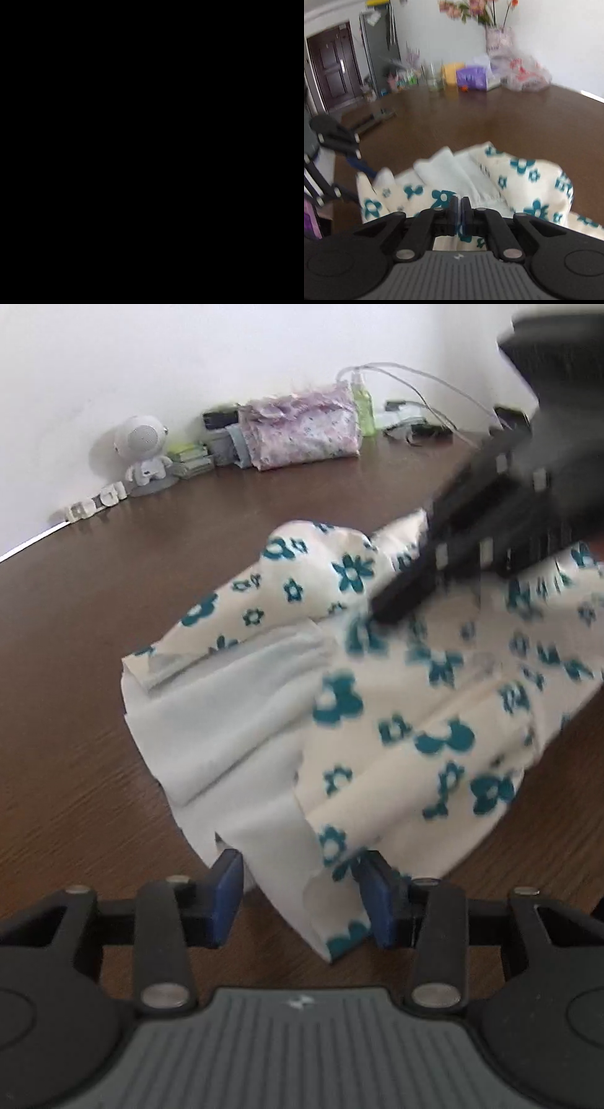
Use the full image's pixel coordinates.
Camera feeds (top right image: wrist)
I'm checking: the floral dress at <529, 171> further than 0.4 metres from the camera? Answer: no
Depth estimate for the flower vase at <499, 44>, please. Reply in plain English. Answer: From the lens, the flower vase at <499, 44> is about 0.708 metres away.
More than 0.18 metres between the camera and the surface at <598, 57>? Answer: yes
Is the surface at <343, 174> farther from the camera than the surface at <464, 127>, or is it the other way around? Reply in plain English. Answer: In this photo, of the surface at <343, 174> and the surface at <464, 127>, the more distant one is the surface at <464, 127>.
